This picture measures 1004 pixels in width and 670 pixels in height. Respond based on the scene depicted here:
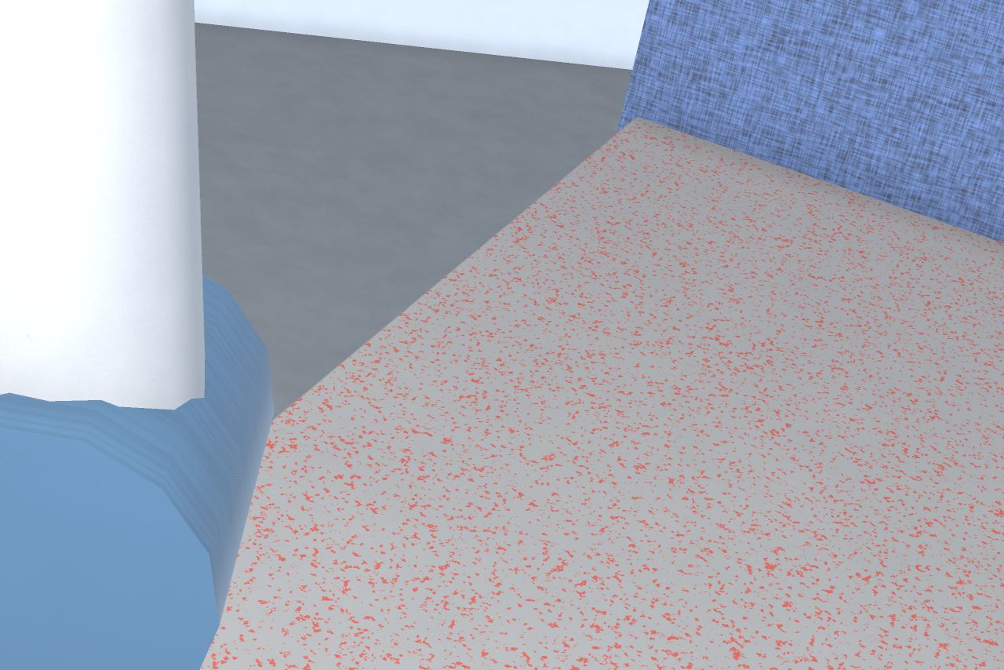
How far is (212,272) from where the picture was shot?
2421 millimetres

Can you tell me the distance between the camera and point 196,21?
125.00 inches

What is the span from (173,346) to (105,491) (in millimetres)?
44

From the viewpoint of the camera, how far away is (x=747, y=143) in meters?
1.314

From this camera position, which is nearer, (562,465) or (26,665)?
(26,665)

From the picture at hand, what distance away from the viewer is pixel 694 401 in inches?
39.17

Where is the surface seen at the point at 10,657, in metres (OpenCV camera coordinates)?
(-0.130, 0.085, 0.497)

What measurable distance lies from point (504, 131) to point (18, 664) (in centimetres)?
256.4

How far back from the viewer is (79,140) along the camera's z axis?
1.468 feet

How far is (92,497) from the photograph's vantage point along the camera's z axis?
47.2cm

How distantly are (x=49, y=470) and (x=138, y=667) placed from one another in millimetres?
64

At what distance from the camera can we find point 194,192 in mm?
485

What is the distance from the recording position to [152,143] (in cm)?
46.1

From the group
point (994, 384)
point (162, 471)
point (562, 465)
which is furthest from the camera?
point (994, 384)

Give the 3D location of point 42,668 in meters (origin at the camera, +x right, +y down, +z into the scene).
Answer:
(-0.122, 0.088, 0.498)

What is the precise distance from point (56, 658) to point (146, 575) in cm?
3.8

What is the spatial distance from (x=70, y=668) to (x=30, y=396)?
0.076 m

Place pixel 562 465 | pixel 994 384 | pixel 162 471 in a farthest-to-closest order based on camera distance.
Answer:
1. pixel 994 384
2. pixel 562 465
3. pixel 162 471

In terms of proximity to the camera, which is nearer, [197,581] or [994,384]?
[197,581]

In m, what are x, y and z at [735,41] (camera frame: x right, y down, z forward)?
(0.160, -0.201, 1.289)

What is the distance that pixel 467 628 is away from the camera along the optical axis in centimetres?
78.8

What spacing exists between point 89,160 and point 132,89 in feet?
0.066
